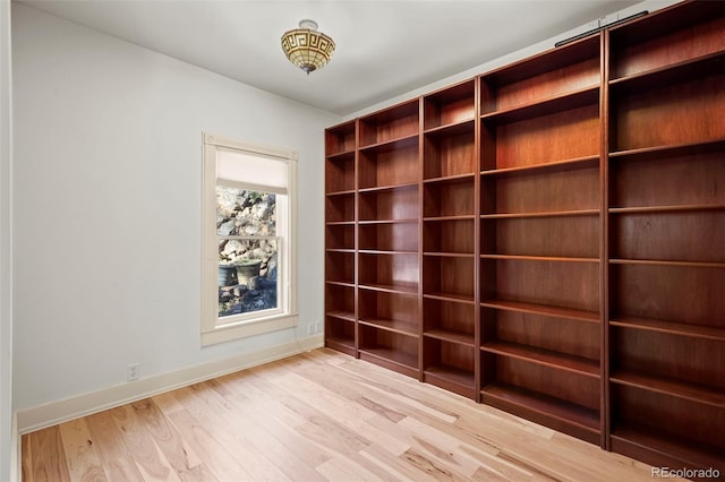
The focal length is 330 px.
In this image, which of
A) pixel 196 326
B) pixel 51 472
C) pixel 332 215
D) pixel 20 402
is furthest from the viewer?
pixel 332 215

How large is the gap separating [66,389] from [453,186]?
3375 mm

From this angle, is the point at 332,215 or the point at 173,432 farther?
the point at 332,215

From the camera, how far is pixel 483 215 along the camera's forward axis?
2.60m

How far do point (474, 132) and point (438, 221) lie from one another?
32.7 inches

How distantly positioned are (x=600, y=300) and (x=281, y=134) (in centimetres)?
315

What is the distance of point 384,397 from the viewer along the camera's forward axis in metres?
2.68

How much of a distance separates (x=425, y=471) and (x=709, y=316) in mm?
1859

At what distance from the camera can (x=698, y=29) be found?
197 cm

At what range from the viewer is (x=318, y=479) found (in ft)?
5.86

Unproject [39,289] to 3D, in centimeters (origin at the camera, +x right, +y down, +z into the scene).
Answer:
(-216, 32, 222)

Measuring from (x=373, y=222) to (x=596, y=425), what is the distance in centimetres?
230

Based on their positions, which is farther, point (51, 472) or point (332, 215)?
point (332, 215)

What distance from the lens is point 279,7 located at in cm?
220

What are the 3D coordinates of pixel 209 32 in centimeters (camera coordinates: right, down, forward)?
(-113, -154, 246)

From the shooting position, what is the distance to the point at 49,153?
2258 mm

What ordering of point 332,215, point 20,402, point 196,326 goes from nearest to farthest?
point 20,402 < point 196,326 < point 332,215

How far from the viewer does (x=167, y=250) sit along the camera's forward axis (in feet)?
9.09

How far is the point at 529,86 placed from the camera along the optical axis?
2.62m

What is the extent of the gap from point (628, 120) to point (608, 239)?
0.84 meters

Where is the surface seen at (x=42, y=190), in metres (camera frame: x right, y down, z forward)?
(-2.15, -0.34, 2.24)

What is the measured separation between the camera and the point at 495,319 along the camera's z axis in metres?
2.79
